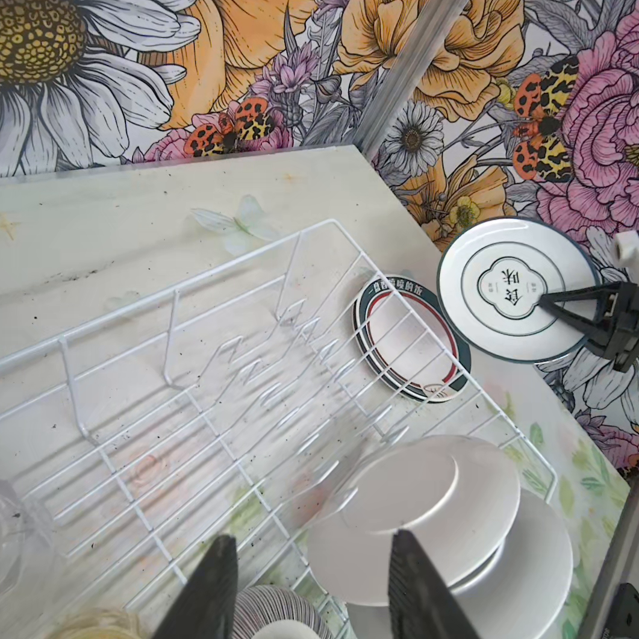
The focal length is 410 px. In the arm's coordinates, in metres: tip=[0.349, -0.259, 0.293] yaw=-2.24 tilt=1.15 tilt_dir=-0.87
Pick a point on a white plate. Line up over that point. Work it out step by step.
White plate: pixel (440, 486)
Going straight down, the gripper lands at: (162, 625)
Gap right in the image ≈ 0.167 m
Gap up in the image ≈ 0.074 m
Image right, in the arm's axes = (cos(yaw), sin(yaw)) = (cos(-2.24), sin(-2.24)) = (-0.620, -0.784)
Image up, in the arm's axes = (-sin(yaw), cos(yaw)) = (0.784, -0.620)
Move = gap right × image right + gap up × image up = 0.167 × (-0.620, -0.784) + 0.074 × (0.784, -0.620) = (-0.046, -0.177) m
New position = tip + move = (0.349, -0.259) + (-0.046, -0.177) = (0.303, -0.436) m
Length of the move = √((-0.046)² + (-0.177)²) = 0.183 m
Already lined up (within 0.02 m)? 0.183 ≥ 0.02, so no
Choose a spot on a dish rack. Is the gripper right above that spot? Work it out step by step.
Dish rack: pixel (183, 421)
Going straight down, the gripper lands at: (162, 625)
Gap right in the image ≈ -0.011 m (measured parallel to the ground, though from here the point appears right of the landing spot)
Gap up in the image ≈ 0.147 m
Image right, in the arm's axes = (cos(yaw), sin(yaw)) = (cos(-2.24), sin(-2.24)) = (-0.620, -0.784)
Image up, in the arm's axes = (-sin(yaw), cos(yaw)) = (0.784, -0.620)
Move = gap right × image right + gap up × image up = -0.011 × (-0.620, -0.784) + 0.147 × (0.784, -0.620) = (0.122, -0.083) m
New position = tip + move = (0.349, -0.259) + (0.122, -0.083) = (0.471, -0.342) m
Length of the move = √(0.122² + (-0.083)²) = 0.148 m
Lined up (within 0.02 m)? 0.148 ≥ 0.02, so no
